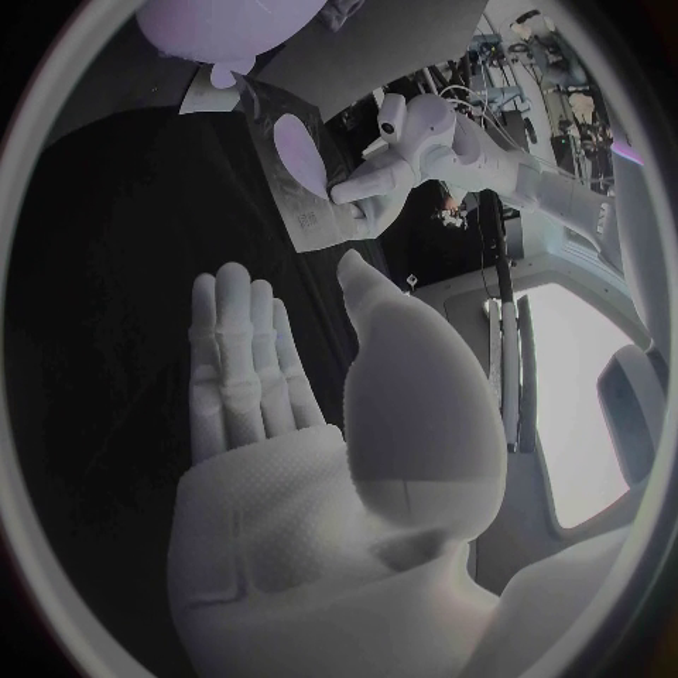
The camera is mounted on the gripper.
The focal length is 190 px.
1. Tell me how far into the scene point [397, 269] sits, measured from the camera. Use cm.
295.0 cm.
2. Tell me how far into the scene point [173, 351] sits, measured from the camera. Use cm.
40.5 cm.
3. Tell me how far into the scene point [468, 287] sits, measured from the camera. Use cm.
224.0 cm.
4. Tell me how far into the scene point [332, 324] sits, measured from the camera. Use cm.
121.1 cm.
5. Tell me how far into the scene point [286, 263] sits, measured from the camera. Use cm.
87.7 cm.
